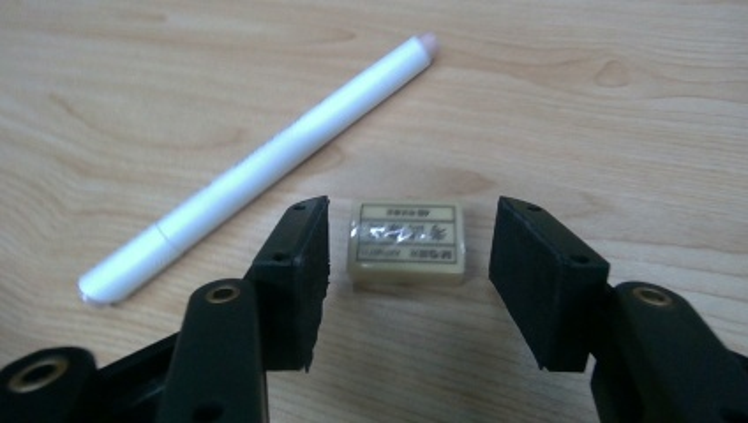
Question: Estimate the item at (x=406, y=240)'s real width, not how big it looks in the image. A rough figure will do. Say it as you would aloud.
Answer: three centimetres

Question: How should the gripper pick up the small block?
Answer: Close the jaws gently on its left and right sides.

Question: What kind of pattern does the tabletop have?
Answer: It has a light wood grain pattern with flowing lines.

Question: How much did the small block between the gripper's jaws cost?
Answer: Can't tell from the photo.

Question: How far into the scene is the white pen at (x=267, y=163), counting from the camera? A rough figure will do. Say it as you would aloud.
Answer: thirteen centimetres

